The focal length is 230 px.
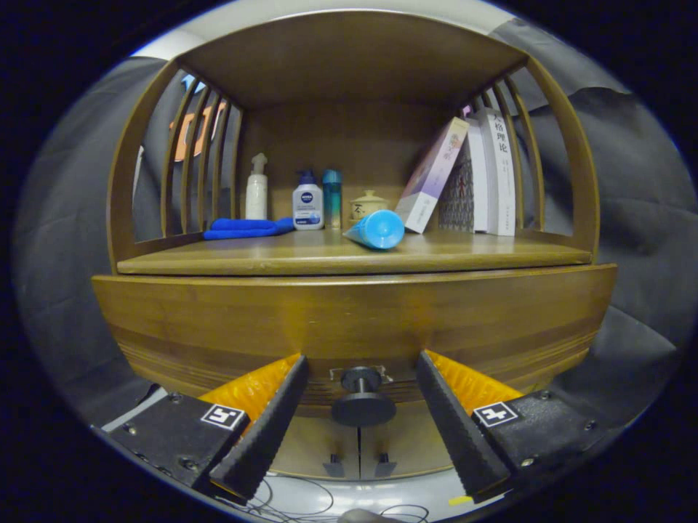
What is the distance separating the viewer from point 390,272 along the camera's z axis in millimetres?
148

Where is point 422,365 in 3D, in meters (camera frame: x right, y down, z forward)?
(0.046, 0.076, 0.131)

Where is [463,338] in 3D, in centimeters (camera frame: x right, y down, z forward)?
(8.1, 6.2, 14.3)

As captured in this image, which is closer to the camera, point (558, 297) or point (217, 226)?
point (558, 297)

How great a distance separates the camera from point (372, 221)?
6.63 inches

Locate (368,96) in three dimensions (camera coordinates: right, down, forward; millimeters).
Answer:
(39, -443, 410)

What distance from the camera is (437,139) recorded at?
0.343 metres

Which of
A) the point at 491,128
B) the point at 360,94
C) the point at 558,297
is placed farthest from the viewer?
the point at 360,94

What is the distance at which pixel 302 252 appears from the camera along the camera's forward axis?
0.579 ft

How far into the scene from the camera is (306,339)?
5.62 inches

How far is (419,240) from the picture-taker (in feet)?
0.783

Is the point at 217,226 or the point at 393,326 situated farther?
the point at 217,226

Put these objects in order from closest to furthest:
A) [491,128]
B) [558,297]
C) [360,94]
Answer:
[558,297] → [491,128] → [360,94]

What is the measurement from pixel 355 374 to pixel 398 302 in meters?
0.064

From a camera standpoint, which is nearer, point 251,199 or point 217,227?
point 217,227

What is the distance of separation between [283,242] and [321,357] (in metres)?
0.165

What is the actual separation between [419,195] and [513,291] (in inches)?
8.92

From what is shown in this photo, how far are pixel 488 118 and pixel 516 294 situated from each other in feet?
1.165

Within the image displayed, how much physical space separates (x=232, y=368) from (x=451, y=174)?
48.1 cm

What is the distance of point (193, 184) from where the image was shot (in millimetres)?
308

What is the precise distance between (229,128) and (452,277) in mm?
559

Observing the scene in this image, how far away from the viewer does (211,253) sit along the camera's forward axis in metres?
0.190

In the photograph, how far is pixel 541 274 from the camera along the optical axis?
0.133 m
